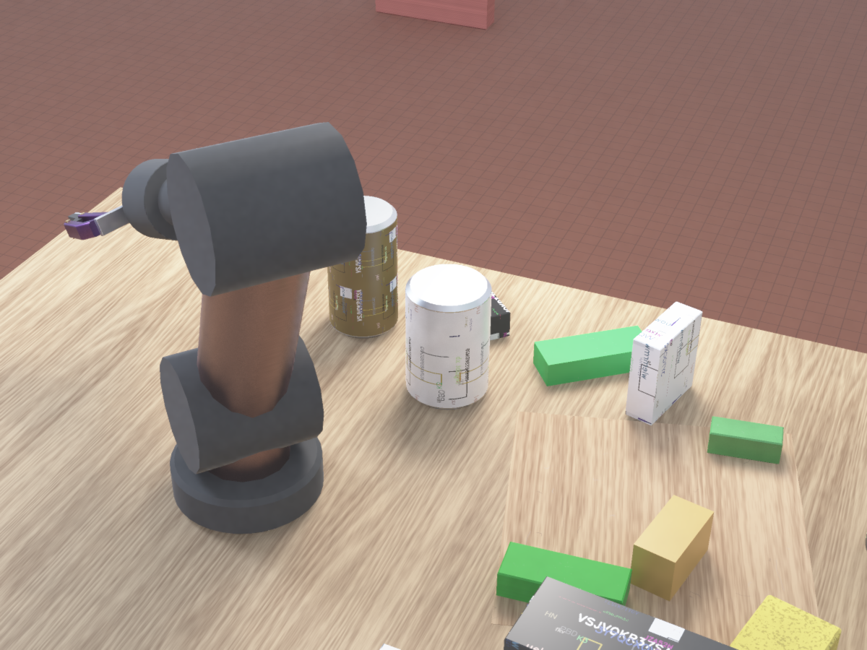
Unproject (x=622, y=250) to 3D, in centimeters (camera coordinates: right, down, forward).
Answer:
(36.8, -14.4, 262.3)

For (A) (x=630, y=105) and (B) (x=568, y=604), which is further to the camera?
(A) (x=630, y=105)

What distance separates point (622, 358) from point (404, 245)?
4.722 feet

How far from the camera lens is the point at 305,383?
102.4 cm

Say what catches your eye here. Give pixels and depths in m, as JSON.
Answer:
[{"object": "block", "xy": [671, 547], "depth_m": 0.988}]

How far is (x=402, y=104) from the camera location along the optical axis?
3172 millimetres

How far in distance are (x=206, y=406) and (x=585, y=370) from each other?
0.379 m

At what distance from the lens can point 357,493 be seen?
1095mm

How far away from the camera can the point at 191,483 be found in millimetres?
1051

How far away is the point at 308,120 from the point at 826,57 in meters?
1.341

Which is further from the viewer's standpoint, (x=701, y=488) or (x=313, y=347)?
(x=313, y=347)

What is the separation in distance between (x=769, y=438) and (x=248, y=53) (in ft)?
8.321

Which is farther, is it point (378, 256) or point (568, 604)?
point (378, 256)

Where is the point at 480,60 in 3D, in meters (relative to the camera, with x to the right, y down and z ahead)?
(0.119, -0.667, 3.391)

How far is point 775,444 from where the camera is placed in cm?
111.7

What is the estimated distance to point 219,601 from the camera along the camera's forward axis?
3.264 feet

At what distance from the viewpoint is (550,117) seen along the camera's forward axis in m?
3.119

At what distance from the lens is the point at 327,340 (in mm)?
1275
